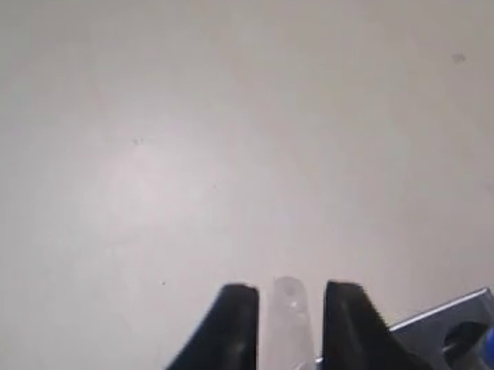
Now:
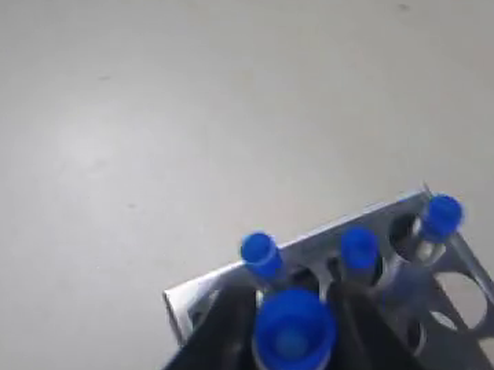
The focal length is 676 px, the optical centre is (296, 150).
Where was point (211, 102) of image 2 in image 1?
[248, 168]
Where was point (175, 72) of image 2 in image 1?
[211, 133]
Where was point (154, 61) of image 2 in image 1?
[190, 121]
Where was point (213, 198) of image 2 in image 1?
[247, 279]
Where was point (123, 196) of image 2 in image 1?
[150, 274]
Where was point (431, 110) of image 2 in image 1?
[491, 179]
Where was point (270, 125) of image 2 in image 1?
[311, 195]
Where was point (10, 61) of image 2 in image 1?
[42, 122]
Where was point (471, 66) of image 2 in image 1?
out of view
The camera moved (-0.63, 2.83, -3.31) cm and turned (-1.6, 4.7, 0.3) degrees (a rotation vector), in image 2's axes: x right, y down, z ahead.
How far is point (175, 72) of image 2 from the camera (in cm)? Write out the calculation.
In image 1: (211, 133)
Lens distortion: small
With the camera's turn undone = (211, 133) rotated by (1.6, -4.7, -0.3) degrees = (154, 114)
Shift in y = 114 - 72 = 42 px
Pixels from centre = 114 - 150 = -36 px
Depth = (focal length * move down - pixels from centre * move ahead) / shift = (676 * 2.83 - (-36) * (-3.31)) / 42 = (1913.08 - 119.16) / 42 = 1793.92 / 42 = 42.7 cm
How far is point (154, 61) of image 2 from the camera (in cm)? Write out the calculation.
In image 1: (190, 121)
Lens distortion: small
With the camera's turn undone = (190, 121) rotated by (1.6, -4.7, -0.3) degrees = (132, 102)
Shift in y = 102 - 61 = 41 px
Pixels from centre = 102 - 150 = -48 px
Depth = (focal length * move down - pixels from centre * move ahead) / shift = (676 * 2.83 - (-48) * (-3.31)) / 41 = (1913.08 - 158.88) / 41 = 1754.2 / 41 = 42.8 cm
